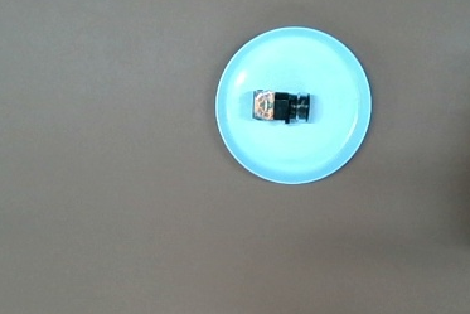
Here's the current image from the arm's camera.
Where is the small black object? The small black object is on the light blue plate.
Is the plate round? Yes, it is round.
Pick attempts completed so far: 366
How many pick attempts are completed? 366 pick attempts have been completed.
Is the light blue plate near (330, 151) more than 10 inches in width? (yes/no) no
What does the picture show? A round light blue plate on a plain grey-brown surface, holding a small black object with a patterned orange and white end.
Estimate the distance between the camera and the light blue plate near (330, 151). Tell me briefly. 23.7 inches or so.
